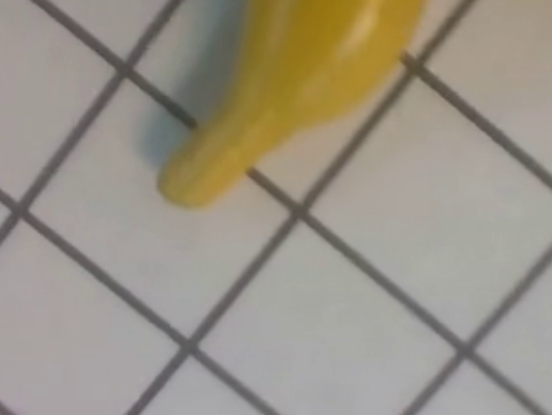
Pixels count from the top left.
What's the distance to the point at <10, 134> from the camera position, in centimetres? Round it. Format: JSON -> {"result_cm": 26}
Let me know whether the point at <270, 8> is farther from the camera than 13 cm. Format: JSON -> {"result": true}
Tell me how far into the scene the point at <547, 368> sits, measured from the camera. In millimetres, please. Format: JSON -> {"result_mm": 262}
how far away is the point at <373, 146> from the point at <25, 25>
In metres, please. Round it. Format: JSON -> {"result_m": 0.08}
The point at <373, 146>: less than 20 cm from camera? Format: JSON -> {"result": false}
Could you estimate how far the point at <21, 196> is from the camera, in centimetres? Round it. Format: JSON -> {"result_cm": 26}
